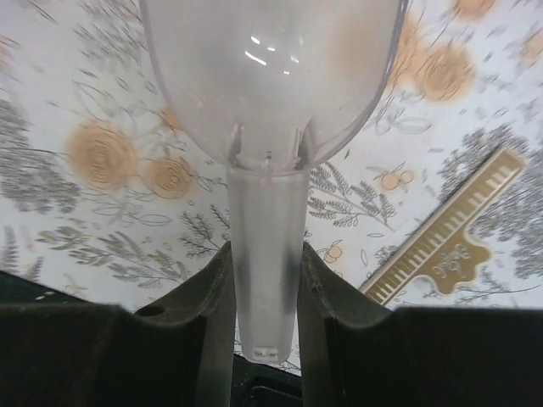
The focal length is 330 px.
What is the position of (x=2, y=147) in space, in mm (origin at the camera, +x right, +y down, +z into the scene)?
(-161, -36, 197)

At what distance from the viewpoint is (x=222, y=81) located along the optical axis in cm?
8.2

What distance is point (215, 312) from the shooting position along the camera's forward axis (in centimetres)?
7.6

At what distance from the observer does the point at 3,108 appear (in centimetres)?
18.8

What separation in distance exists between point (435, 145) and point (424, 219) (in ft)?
0.165

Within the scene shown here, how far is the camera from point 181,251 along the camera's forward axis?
0.746 ft

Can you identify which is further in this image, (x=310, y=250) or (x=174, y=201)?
(x=174, y=201)

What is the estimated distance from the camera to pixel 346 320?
66 mm

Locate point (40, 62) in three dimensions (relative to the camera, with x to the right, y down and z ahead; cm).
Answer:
(-12.7, -7.9, 18.0)

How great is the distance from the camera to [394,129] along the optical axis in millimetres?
200

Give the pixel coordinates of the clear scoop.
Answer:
(271, 76)

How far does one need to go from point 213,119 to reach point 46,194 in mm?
179

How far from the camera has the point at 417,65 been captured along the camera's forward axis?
18.6 centimetres

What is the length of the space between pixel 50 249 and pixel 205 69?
206mm

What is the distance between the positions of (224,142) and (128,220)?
0.510 ft

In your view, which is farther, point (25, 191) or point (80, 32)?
point (25, 191)

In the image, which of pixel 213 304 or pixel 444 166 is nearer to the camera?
pixel 213 304

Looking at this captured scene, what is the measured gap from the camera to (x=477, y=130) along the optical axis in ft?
0.660
